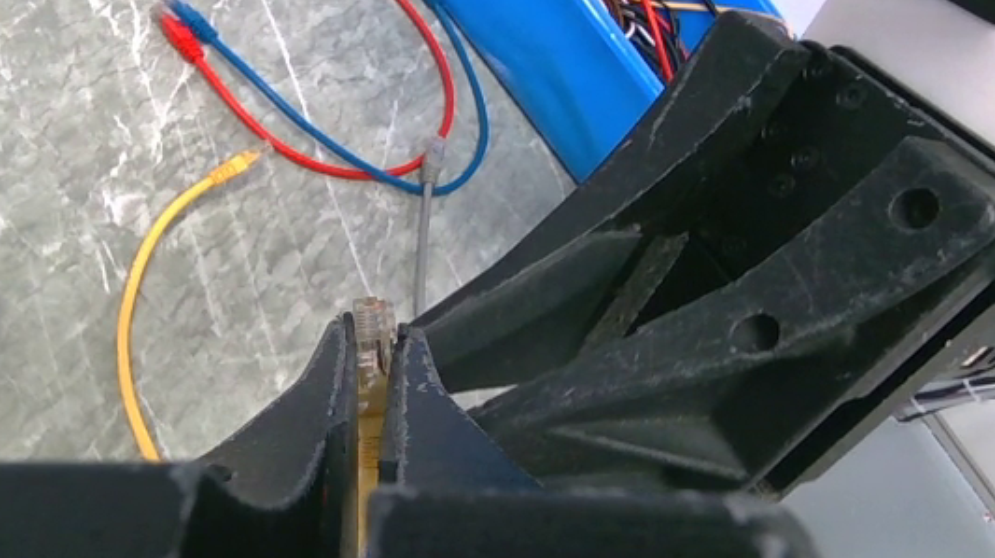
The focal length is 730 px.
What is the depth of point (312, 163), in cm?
48.6
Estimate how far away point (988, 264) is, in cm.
12.0
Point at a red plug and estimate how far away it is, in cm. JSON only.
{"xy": [178, 34], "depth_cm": 46.3}
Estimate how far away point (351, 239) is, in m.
0.484
